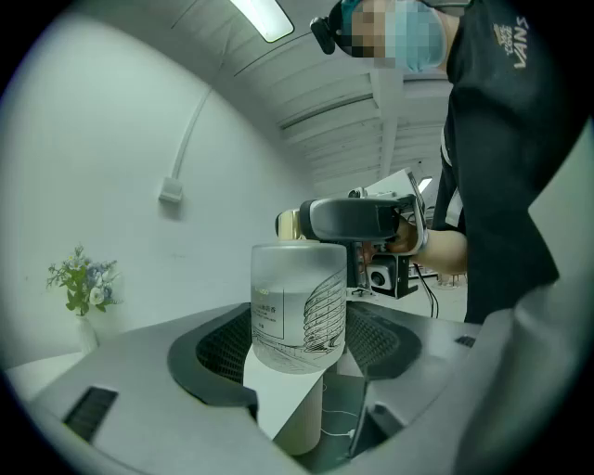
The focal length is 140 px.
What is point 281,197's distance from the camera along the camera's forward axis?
1410 mm

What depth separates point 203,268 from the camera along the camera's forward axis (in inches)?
23.73

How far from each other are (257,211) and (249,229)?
18.4cm

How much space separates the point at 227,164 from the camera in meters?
0.806

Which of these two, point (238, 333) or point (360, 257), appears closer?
point (238, 333)

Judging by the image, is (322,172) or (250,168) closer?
(250,168)

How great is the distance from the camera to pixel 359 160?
7.918 feet

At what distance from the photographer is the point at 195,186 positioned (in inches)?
23.69

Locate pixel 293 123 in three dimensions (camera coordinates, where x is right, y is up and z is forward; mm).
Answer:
(-45, 1450, 1528)

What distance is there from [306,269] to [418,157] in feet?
11.360

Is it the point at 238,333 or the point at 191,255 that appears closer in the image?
the point at 238,333

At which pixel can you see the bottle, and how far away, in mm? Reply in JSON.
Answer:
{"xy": [298, 306], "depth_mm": 67}

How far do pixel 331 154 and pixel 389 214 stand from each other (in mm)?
2671

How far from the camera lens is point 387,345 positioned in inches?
1.90

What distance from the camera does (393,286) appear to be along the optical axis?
0.406 feet

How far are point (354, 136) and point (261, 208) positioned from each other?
6.353 ft

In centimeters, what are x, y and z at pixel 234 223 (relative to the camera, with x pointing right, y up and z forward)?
(-38.7, 7.9, 81.9)

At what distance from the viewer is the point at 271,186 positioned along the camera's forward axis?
126.3cm
